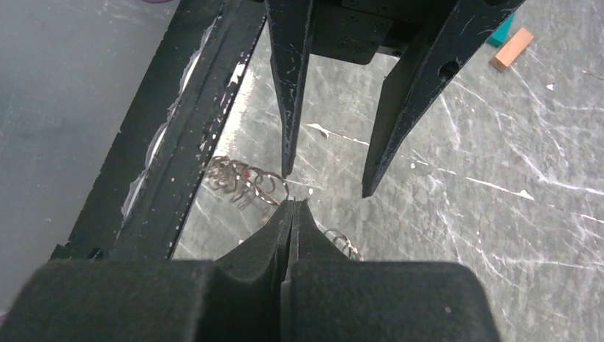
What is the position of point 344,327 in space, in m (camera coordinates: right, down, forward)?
(0.004, 0.015, 0.029)

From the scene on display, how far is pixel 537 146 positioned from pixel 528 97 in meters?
0.07

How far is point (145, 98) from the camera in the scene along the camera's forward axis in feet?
1.35

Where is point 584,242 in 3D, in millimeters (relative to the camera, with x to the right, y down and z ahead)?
(384, 98, 423)

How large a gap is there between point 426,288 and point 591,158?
586 mm

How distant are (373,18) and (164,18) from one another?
39.0 centimetres

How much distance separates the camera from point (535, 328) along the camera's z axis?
1.293ft

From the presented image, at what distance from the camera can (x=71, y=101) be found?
0.40 meters

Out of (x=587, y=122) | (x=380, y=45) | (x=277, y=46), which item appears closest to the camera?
(x=277, y=46)

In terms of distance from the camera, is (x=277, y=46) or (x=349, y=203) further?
(x=349, y=203)

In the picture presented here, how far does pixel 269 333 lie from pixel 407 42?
0.16 meters

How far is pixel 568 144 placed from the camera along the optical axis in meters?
0.45

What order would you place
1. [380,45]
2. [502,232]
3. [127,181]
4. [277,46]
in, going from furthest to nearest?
1. [502,232]
2. [127,181]
3. [380,45]
4. [277,46]

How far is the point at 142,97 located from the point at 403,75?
36.8cm

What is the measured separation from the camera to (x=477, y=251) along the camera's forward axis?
0.41 meters

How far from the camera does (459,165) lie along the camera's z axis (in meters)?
0.43

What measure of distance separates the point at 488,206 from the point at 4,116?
24.89 inches

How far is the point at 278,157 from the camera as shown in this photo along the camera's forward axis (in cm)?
41.4

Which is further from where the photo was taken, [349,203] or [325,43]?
[349,203]

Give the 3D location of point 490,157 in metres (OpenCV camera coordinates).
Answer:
(0.264, -0.019, 0.438)

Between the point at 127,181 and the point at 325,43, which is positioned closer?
the point at 325,43

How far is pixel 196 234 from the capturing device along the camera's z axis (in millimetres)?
385

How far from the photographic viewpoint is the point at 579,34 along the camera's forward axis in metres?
0.49
